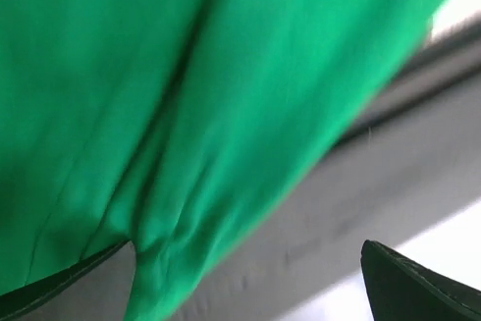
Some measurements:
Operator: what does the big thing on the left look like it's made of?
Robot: it looks like some kind of soft fabric.
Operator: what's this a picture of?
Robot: it's a blurry close-up of folded green cloth beside a grey-brown diagonal band, with dark gripper tips at the bottom.
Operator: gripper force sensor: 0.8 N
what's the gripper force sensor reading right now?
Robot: it's reading 0.8 N.
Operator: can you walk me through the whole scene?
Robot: a blurry piece of bright green cloth with soft folds fills the upper left. next to it a grey-brown band runs diagonally, with a pale, washed-out area in the lower right corner. two dark gripper tips poke in from the bottom edge.
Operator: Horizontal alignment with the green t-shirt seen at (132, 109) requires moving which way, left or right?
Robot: Left
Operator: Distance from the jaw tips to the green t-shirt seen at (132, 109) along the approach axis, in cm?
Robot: 1.4 cm
